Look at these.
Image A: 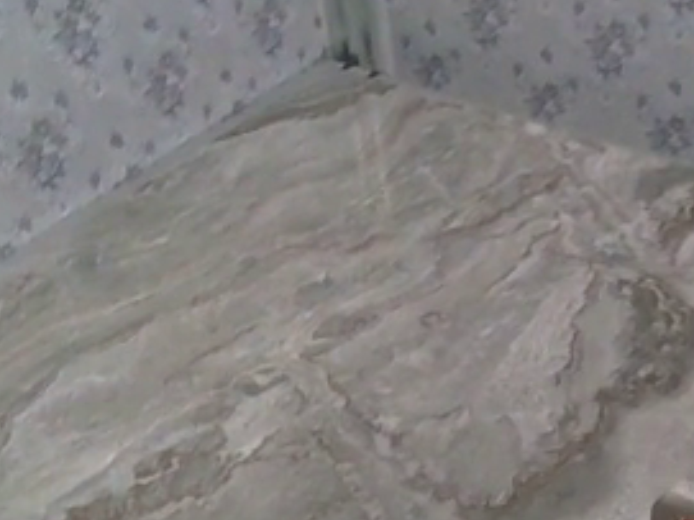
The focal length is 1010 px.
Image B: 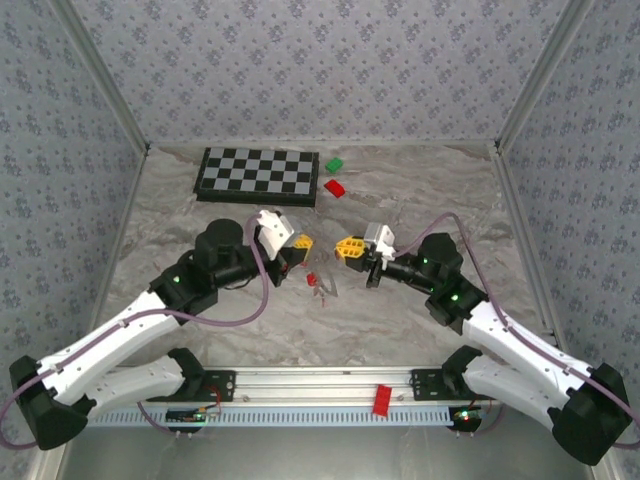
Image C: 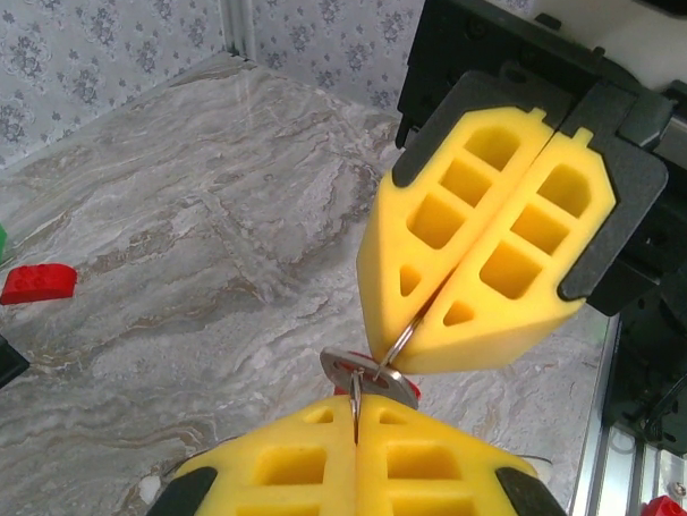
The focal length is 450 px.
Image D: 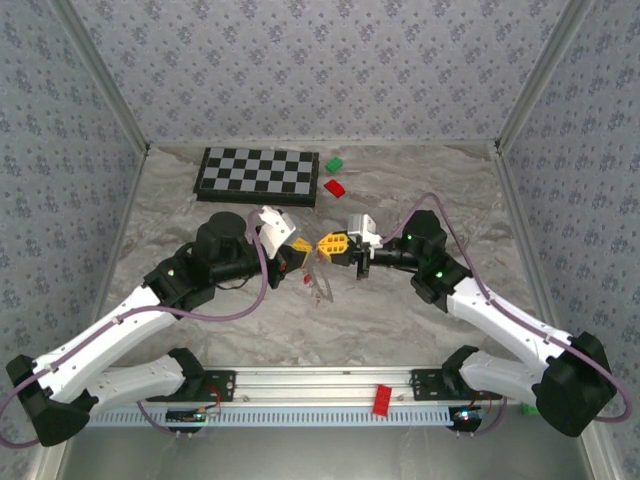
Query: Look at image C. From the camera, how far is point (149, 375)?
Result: The range from the camera to point (149, 375) is 39.9 cm.
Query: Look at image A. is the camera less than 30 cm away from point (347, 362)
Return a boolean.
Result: False
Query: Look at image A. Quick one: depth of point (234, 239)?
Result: Looking through the camera, point (234, 239) is about 69.3 cm away.
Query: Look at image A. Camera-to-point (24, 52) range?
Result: Point (24, 52) is at a depth of 71.7 cm.
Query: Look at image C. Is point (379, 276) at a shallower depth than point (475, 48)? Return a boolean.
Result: True
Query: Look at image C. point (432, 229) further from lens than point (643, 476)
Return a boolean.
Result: False
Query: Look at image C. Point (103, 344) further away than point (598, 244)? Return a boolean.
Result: True
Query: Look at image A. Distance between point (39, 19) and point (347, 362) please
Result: The distance separating point (39, 19) and point (347, 362) is roughly 32.1 cm.
